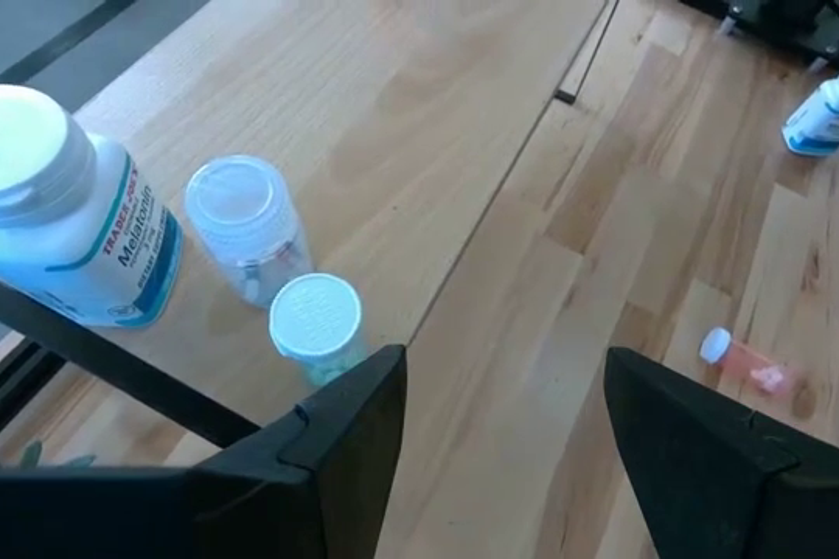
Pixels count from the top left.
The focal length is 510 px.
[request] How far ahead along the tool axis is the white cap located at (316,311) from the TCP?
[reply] 0.039 metres
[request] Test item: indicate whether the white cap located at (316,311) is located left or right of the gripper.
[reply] Left
